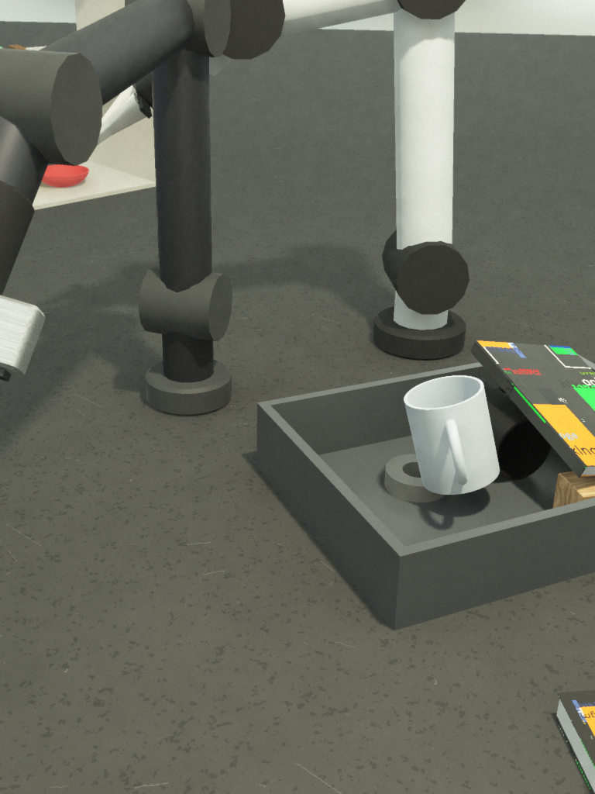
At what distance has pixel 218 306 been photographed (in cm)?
114.5

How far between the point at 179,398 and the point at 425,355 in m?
0.356

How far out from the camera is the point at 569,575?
0.900m

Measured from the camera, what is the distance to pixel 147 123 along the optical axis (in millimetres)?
2097

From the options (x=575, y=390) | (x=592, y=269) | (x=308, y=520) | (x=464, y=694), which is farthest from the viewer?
(x=592, y=269)

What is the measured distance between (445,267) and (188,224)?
367mm

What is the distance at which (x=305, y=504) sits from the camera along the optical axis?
0.967 m

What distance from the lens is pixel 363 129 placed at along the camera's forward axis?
2.741 metres

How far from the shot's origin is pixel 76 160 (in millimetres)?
733

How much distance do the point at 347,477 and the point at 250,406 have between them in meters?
0.200

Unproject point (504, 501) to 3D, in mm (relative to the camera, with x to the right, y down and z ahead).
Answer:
(211, 106, 1014)

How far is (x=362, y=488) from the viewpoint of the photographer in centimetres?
103.2

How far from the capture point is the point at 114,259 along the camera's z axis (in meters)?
1.692

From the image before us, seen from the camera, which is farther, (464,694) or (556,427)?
(556,427)

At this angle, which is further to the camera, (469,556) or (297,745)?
(469,556)

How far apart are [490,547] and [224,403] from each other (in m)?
0.449

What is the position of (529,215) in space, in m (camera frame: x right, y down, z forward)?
(0.464, -0.362, 1.991)
